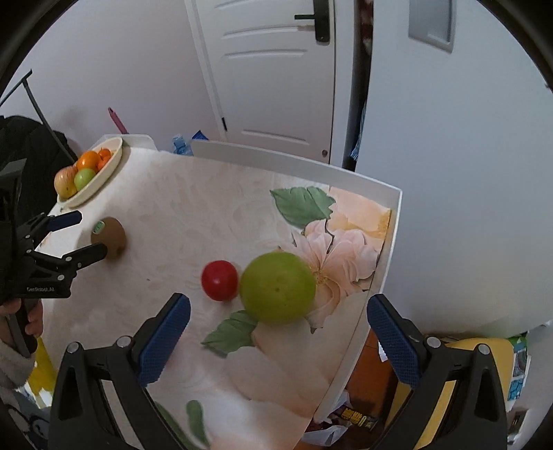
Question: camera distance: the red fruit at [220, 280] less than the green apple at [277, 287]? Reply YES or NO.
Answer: NO

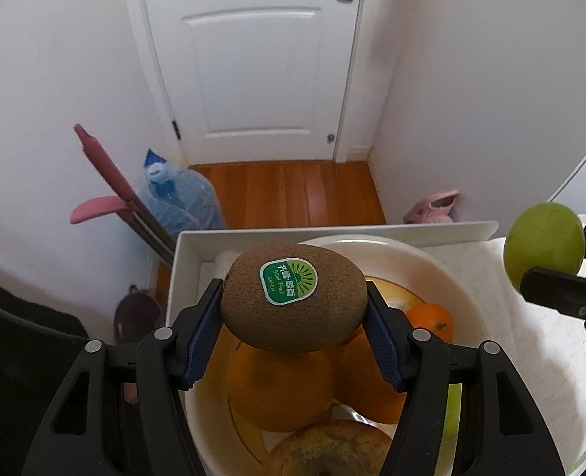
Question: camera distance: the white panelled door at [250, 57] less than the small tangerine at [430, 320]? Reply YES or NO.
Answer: NO

